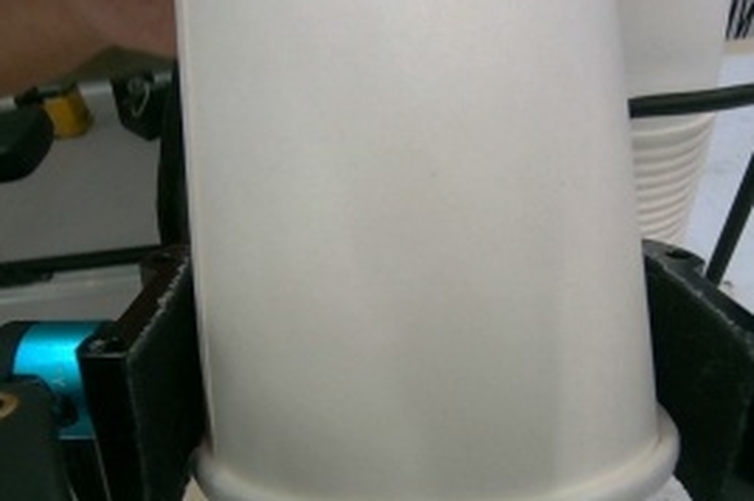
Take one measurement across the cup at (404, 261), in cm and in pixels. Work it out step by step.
Actual span ~ 6.3 cm
Opposite edges: (191, 271), (641, 251)
Span in pixels = sqrt((641 - 191)**2 + (271 - 251)**2) = 450 px
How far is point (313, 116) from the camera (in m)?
0.07
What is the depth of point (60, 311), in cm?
131.7
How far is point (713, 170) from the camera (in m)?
0.40
